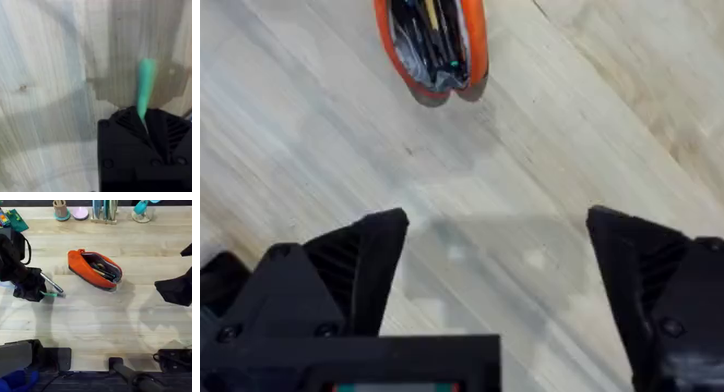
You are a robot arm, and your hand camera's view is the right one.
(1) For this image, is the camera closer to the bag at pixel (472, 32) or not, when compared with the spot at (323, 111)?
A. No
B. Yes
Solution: B
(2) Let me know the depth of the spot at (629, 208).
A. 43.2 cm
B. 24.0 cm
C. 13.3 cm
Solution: A
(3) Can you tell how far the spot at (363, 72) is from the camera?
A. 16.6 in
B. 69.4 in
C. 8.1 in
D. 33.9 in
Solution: A
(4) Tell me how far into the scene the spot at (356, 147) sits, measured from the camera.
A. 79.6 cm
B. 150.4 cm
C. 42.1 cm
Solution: C
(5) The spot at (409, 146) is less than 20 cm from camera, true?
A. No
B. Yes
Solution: A
